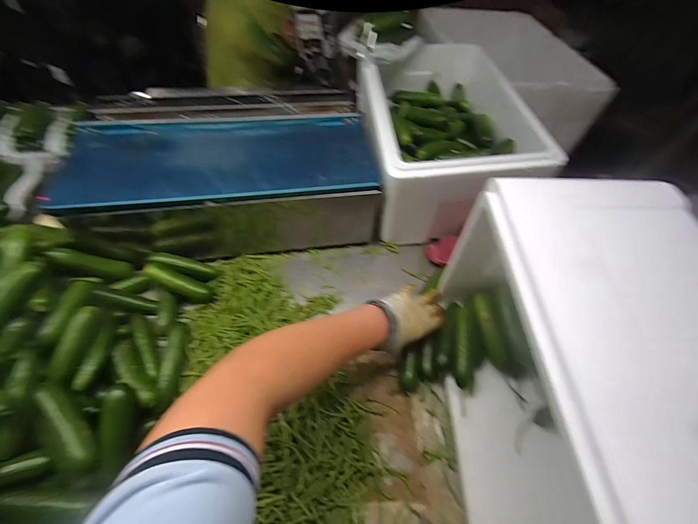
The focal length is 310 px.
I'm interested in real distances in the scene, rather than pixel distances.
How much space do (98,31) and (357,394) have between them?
4.914 feet

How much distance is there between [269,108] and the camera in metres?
0.594

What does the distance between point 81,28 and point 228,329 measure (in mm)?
1278

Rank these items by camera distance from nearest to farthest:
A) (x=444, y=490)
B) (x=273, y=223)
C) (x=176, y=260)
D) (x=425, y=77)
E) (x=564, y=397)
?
(x=564, y=397) → (x=444, y=490) → (x=176, y=260) → (x=273, y=223) → (x=425, y=77)

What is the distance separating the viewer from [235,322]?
1.650 ft

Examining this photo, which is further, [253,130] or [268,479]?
[253,130]

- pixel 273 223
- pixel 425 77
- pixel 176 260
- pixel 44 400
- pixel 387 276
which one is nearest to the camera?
pixel 44 400

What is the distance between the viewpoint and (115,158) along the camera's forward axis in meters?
0.479

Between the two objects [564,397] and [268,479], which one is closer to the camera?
[564,397]

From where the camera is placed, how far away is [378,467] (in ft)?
1.388

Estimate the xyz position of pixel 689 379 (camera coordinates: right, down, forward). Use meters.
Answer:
(0.325, 0.112, 0.294)

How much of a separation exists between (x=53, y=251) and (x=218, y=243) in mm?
231

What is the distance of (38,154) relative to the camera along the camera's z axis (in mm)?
653

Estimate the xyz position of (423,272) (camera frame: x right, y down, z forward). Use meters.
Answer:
(0.148, 0.021, 0.612)

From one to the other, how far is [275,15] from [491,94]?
0.699 meters

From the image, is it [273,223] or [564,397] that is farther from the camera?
[273,223]

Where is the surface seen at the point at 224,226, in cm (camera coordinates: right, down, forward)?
(-24.8, -7.0, 61.3)

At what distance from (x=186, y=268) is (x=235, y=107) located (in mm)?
315

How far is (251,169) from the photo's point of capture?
1.644 ft

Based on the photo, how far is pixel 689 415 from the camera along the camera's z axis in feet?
0.962

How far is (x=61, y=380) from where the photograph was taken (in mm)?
401

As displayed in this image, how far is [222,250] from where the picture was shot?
1.922 feet

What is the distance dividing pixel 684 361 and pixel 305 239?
1.837ft
